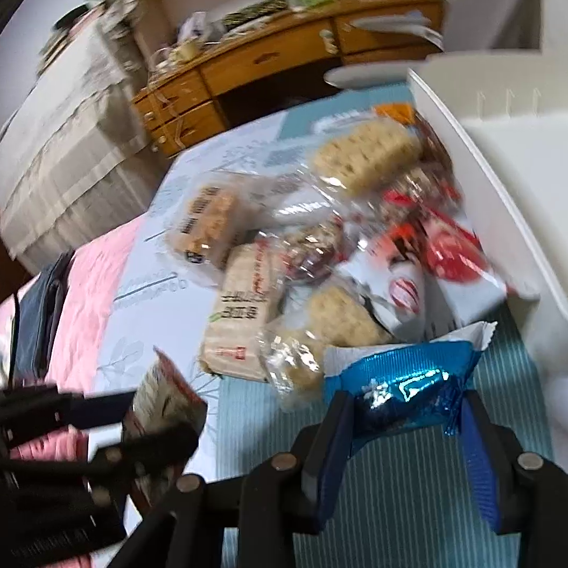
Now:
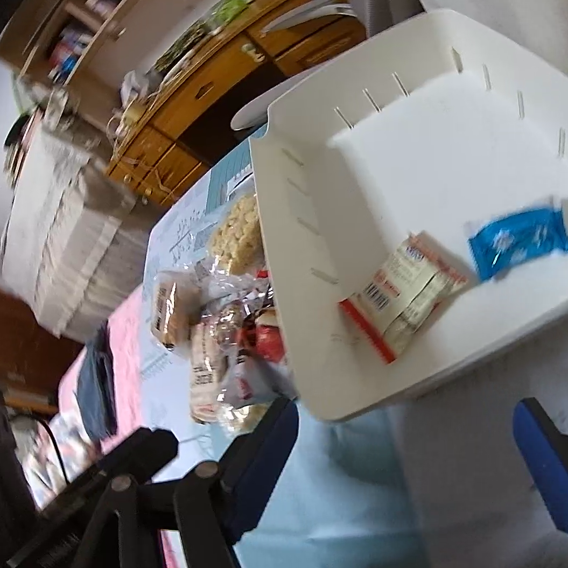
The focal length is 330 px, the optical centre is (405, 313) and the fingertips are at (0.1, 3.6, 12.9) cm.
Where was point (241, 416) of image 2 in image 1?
[314, 368]
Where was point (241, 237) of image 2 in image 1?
[371, 156]
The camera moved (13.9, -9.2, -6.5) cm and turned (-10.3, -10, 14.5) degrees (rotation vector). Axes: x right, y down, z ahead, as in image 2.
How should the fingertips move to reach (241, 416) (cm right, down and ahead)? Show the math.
Match in image 1: (314, 368)
Lens distortion: too large to triangulate
Depth: about 27.0 cm
Right of the camera: about -15.4 cm
Down from the camera: about 9.7 cm
Offset = (right, down, depth) - fingertips = (-15.4, 9.7, 27.0) - (0.1, 3.6, 12.9) = (-15.5, 6.1, 14.1) cm
Is that point where the fingertips would close? no
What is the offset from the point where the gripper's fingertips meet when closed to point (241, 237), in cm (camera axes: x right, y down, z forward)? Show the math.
Match in image 1: (371, 156)
Lens distortion: noticeable, but triangulation still works here
Without the rotation = (371, 156) rotated by (10.3, 10, -14.5) degrees = (378, 87)
Parallax in y = 87 - 237 = -150 px
Pixels from centre = 87 - 313 = -226 px
Depth = (focal length * move down - pixels from centre * move ahead) / parallax = (330 * (-9.2) - (-226) * (-6.5)) / (-150) = (-3036 - 1469) / (-150) = -4505 / (-150) = 30.0 cm
Right of the camera: about -16.7 cm
Down from the camera: about -7.7 cm
Offset = (right, down, depth) - fingertips = (-16.7, -7.7, 30.0) - (0.1, 3.6, 12.9) = (-16.8, -11.3, 17.1) cm
Is that point where the fingertips would close? no
